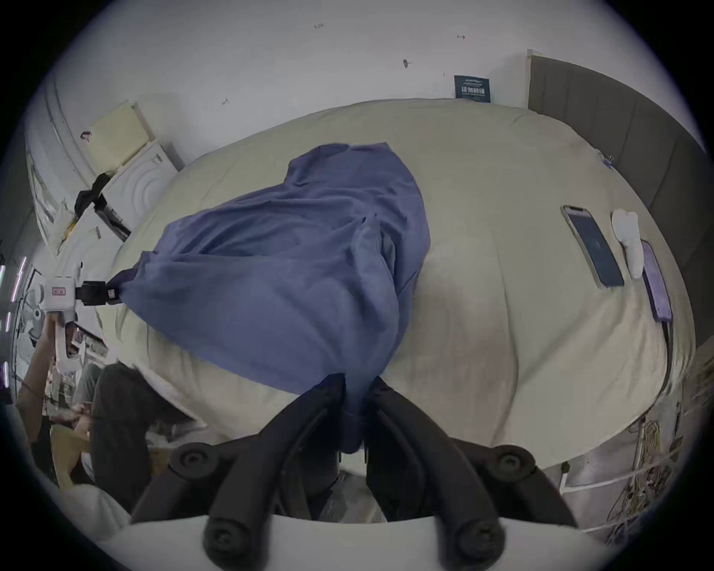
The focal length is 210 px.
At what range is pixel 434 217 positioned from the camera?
0.244m

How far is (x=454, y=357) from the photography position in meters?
0.163

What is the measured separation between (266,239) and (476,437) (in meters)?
0.324

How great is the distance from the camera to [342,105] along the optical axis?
790 millimetres

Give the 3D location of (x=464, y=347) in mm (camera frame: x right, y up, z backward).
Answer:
(94, -54, -165)

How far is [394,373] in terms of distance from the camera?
0.553ft

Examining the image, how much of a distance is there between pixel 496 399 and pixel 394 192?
10.77 inches

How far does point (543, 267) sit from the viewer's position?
179 mm

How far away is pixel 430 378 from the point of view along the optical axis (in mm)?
160

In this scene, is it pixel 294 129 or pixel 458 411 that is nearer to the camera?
pixel 458 411

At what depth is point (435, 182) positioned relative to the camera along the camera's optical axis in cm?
27.7

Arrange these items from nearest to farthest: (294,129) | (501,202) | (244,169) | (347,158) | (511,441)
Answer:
(511,441)
(501,202)
(347,158)
(244,169)
(294,129)

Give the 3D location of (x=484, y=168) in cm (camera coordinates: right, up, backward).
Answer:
(21.1, 19.5, -27.5)

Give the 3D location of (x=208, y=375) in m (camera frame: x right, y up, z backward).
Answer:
(-0.171, -0.103, -0.190)

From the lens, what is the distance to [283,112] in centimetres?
82.5

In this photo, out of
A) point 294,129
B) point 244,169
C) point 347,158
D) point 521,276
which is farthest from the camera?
point 294,129

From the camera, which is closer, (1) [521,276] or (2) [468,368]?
(2) [468,368]

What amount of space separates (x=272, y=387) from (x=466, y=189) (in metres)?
0.345

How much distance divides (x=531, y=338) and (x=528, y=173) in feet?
0.969

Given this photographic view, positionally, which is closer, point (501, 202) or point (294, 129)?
point (501, 202)

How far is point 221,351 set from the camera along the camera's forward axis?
191mm

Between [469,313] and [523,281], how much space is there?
7.7 centimetres

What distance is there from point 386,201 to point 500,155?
269mm
